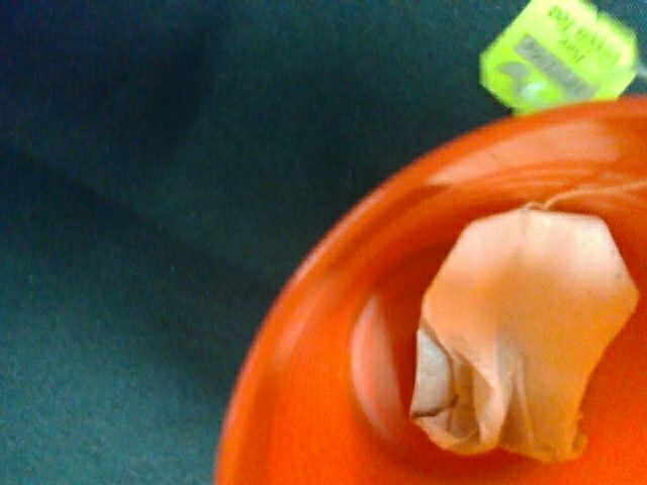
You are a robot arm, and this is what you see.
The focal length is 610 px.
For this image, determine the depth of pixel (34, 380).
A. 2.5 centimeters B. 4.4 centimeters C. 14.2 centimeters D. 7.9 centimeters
C
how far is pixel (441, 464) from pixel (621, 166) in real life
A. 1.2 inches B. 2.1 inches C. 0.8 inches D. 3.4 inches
D
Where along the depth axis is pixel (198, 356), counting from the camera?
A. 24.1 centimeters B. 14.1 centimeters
B
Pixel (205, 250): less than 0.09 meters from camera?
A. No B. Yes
A
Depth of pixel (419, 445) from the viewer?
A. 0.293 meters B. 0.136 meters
B
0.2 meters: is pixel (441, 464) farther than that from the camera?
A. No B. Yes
A
